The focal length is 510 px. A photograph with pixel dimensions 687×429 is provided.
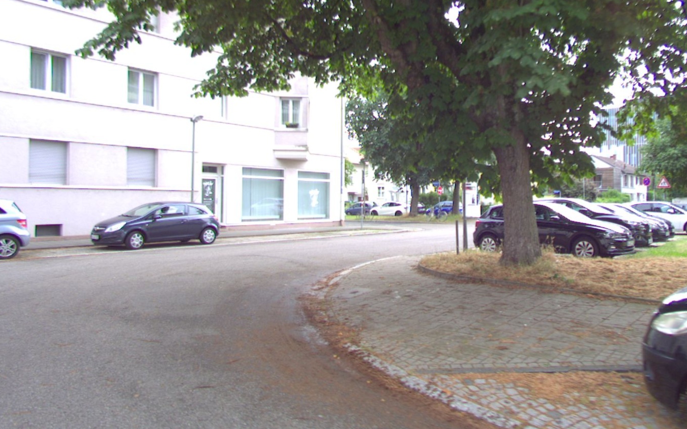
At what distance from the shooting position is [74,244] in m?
17.5

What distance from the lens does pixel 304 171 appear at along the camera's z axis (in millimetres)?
26439

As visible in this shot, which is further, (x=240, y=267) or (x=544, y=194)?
(x=240, y=267)

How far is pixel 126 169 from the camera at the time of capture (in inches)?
786

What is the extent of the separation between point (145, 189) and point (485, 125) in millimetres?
15464

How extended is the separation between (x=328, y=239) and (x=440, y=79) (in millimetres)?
13041

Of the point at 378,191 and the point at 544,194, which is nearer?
the point at 544,194

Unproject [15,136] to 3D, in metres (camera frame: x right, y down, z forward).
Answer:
(-10.60, -2.47, 17.40)

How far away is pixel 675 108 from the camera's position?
8.62m

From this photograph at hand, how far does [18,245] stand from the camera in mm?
14026

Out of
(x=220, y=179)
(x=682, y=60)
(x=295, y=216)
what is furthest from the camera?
(x=295, y=216)

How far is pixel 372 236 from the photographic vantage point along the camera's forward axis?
2274 cm

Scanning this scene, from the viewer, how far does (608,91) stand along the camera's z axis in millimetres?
8244

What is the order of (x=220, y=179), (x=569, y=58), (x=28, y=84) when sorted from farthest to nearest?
(x=220, y=179)
(x=28, y=84)
(x=569, y=58)

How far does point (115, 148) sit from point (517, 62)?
17750 millimetres

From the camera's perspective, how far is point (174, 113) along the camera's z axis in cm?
2125

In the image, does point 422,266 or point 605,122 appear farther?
point 422,266

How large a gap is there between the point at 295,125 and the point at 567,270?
1873 cm

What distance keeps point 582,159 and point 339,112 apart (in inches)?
818

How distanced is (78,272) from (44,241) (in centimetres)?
846

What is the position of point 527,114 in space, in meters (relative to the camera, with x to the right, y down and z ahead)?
(3.28, -1.72, 8.72)

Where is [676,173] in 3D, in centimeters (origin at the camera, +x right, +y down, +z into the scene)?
(2256, -270, 3247)

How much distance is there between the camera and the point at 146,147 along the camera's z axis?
2044cm
